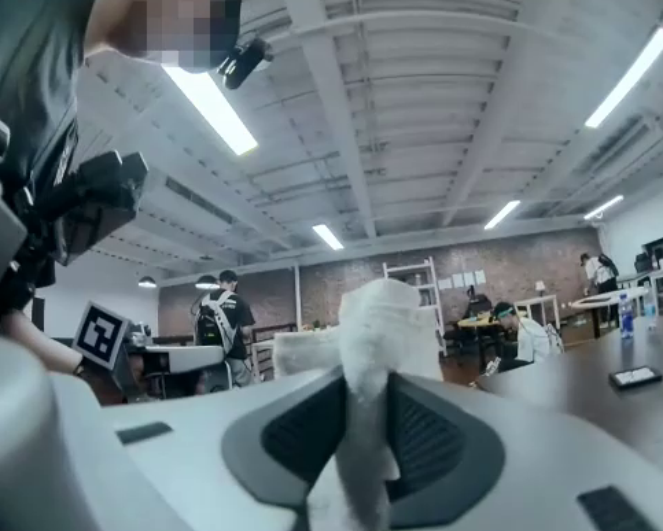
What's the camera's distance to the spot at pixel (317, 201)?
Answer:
about 135.6 inches
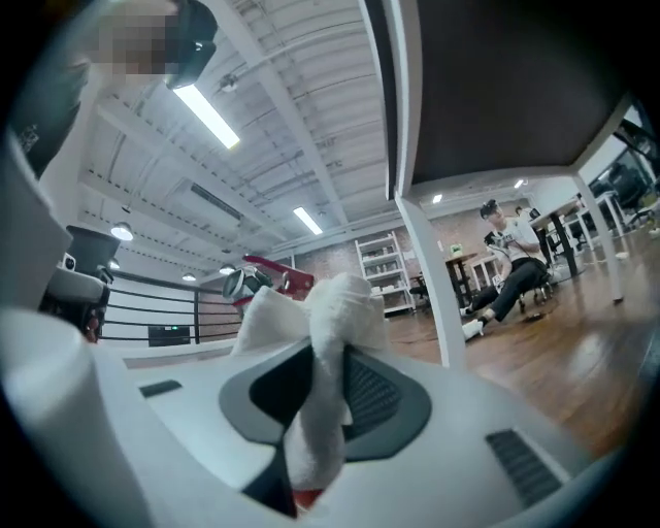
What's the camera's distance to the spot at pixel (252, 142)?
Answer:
about 76.2 inches
